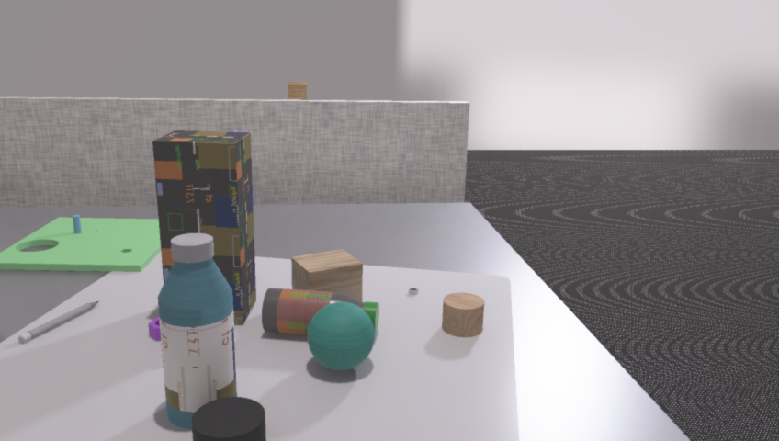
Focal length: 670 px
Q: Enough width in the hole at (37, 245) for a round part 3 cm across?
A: Yep.
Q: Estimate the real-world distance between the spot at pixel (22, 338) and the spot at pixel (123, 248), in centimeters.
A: 25
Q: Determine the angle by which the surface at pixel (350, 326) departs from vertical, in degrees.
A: 40
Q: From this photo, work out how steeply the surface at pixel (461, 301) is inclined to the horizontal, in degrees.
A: 0
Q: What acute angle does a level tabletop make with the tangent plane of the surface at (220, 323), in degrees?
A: 89
